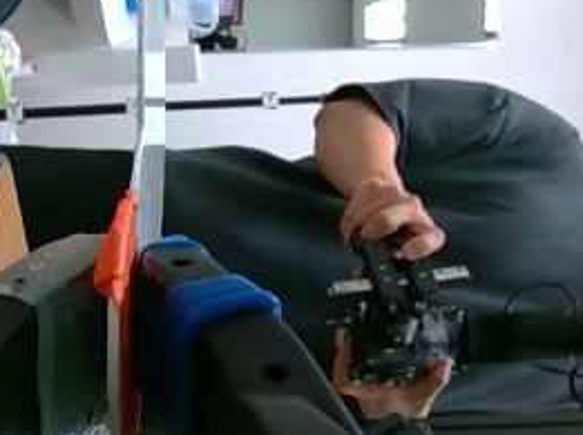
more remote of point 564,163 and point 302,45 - point 302,45
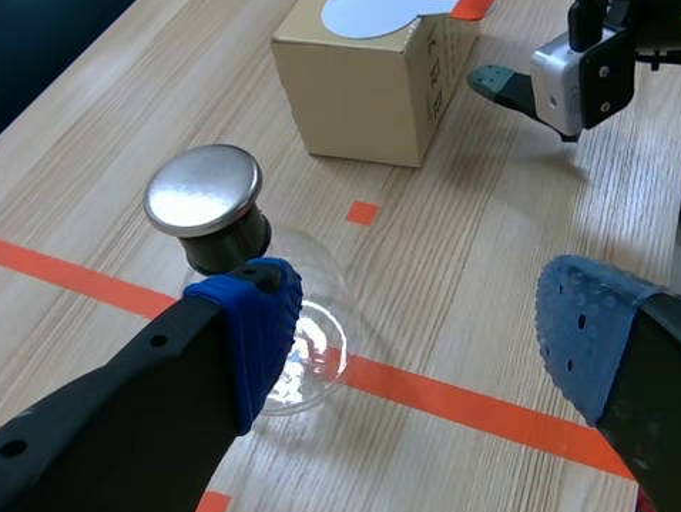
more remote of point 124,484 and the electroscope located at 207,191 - the electroscope located at 207,191
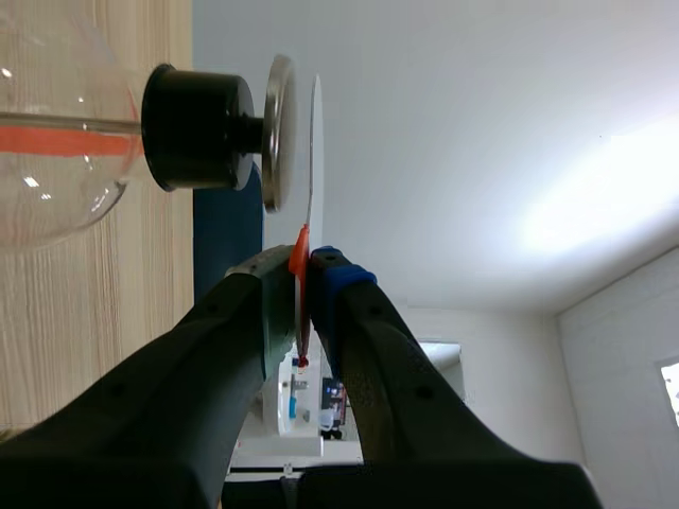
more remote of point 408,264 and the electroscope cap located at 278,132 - point 408,264
